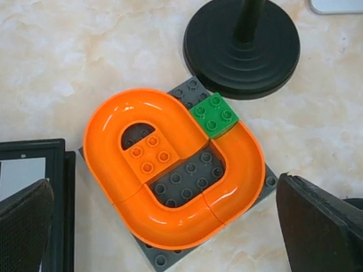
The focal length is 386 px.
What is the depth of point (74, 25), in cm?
39.6
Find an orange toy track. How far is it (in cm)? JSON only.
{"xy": [173, 167], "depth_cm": 32.2}
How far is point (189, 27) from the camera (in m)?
0.374
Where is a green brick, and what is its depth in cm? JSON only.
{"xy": [214, 114], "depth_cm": 32.7}
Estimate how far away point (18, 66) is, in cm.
38.1
